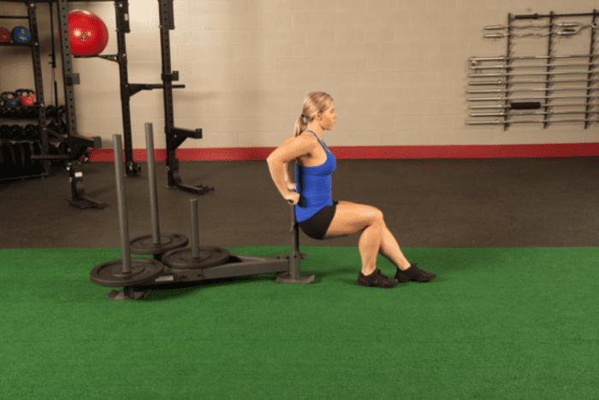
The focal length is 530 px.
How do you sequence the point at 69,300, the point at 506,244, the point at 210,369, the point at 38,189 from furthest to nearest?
the point at 38,189, the point at 506,244, the point at 69,300, the point at 210,369

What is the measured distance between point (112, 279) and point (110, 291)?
29cm

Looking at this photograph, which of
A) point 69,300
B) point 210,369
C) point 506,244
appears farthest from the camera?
point 506,244

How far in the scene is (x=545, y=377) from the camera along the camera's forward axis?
5.94ft

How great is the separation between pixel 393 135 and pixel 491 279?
4.98 metres

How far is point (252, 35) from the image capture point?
289 inches

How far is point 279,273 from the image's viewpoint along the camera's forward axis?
2871mm

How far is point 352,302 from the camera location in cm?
251

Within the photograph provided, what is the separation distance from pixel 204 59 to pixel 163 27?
2116mm

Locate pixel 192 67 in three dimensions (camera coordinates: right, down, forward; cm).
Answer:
(-149, -184, 741)

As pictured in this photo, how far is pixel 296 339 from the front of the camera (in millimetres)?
2133

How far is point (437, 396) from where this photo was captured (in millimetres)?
1722

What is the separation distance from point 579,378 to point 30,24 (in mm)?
6856

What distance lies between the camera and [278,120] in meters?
7.57

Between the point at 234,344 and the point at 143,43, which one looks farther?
the point at 143,43

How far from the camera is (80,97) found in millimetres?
7430

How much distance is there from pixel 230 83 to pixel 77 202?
131 inches

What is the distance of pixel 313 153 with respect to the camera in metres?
2.53

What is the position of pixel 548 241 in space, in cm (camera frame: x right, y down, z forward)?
(165, 27, 352)

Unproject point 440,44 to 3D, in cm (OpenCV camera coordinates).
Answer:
(194, -215, 735)

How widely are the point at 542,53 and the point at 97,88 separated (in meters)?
6.15

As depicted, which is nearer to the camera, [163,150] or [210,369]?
[210,369]

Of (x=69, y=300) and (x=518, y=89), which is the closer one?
(x=69, y=300)
